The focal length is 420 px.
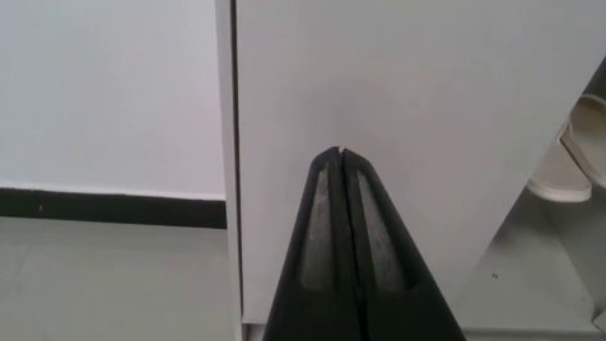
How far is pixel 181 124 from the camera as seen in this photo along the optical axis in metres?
0.60

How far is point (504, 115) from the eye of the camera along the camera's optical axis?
27.7 centimetres

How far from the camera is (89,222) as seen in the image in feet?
2.36

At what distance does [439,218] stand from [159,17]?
394 millimetres

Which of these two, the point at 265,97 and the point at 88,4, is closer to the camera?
the point at 265,97

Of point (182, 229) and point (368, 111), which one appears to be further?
point (182, 229)

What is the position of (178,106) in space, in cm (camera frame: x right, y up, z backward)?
(-17.3, 9.0, -58.2)

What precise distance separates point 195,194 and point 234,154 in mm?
424

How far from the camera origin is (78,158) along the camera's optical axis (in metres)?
0.65

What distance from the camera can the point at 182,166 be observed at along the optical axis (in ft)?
2.15

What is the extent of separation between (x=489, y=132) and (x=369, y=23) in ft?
0.39

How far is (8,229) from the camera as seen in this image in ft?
2.31

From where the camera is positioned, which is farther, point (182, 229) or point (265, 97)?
point (182, 229)

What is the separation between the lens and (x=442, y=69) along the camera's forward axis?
254mm

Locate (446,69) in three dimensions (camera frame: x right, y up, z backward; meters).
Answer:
(0.087, 0.062, -0.254)

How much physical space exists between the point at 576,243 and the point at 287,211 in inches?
19.01

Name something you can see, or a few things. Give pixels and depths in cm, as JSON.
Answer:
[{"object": "floor", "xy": [52, 303], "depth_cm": 62.1}]

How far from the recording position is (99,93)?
572 millimetres
